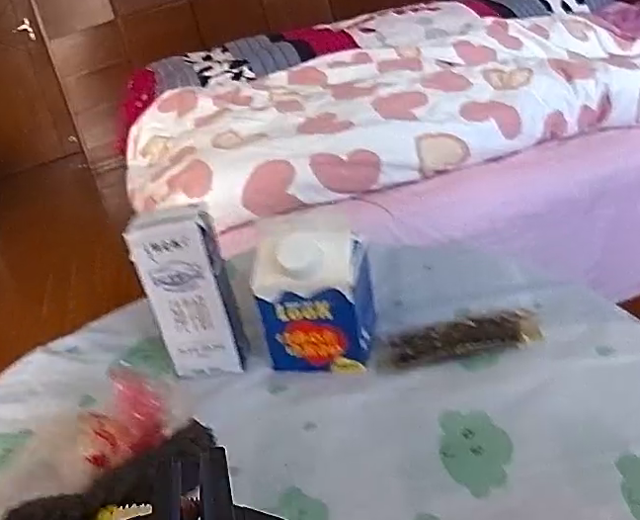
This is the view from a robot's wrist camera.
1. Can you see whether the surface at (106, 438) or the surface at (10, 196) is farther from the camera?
Comparing the surface at (106, 438) with the surface at (10, 196), the object at greater depth is the surface at (10, 196).
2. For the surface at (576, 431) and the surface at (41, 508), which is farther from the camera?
Measured from the camera, the farther of the surface at (576, 431) and the surface at (41, 508) is the surface at (576, 431).
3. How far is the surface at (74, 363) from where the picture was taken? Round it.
By my estimate, the surface at (74, 363) is 0.49 meters from the camera.
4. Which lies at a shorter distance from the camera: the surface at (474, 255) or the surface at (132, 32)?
Between the surface at (132, 32) and the surface at (474, 255), the nearer to the camera turns out to be the surface at (474, 255).
